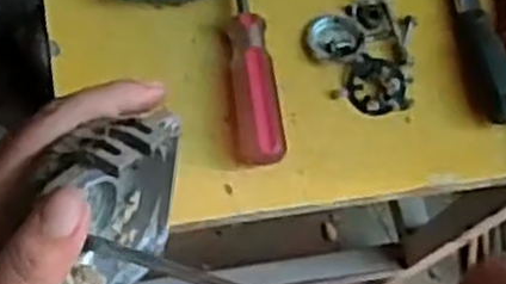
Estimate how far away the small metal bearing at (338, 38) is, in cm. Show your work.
Endpoints: (303, 38), (365, 38)
Actual size ≈ 3.6 cm
Size in the image = 365 − 303 = 62 px
Focal length ≈ 930 px
Depth = focal length × actual size / size in the image = 930 × 3.6 / 62 = 54.0 cm
